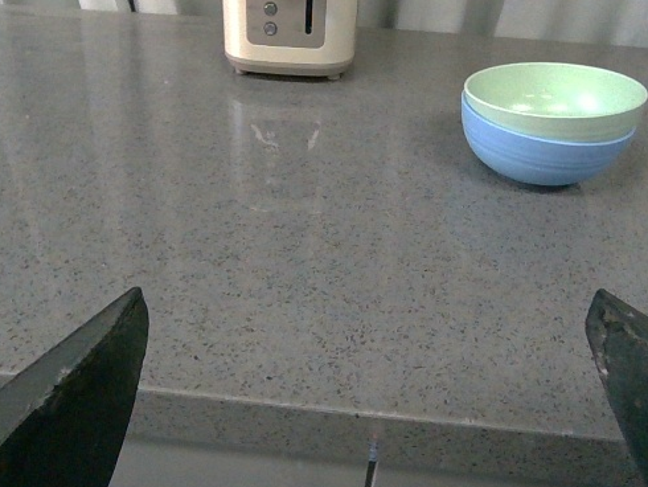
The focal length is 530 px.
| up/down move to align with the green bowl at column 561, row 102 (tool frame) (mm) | 90 down |
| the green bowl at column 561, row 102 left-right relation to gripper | right |
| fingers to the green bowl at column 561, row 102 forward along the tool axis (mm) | 364 |
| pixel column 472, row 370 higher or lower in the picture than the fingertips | lower |
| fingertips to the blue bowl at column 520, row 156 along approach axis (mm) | 278 |
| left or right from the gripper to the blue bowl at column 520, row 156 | right |
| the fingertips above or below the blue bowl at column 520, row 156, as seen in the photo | below |
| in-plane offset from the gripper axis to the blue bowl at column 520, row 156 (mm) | 146 right, 101 down |
